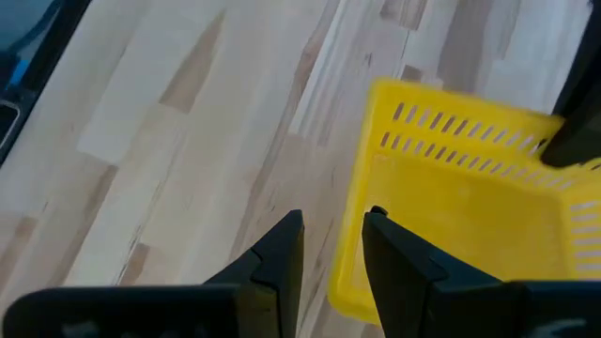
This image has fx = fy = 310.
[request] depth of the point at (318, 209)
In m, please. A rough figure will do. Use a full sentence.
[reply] Seen from the camera, the point at (318, 209) lies at a depth of 0.29 m.
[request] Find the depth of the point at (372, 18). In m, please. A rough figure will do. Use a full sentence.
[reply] The distance between the lens and the point at (372, 18) is 0.32 m.
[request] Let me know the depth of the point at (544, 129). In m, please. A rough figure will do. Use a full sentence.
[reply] From the lens, the point at (544, 129) is about 0.17 m away.
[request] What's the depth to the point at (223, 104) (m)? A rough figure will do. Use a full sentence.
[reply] From the lens, the point at (223, 104) is about 0.29 m away.
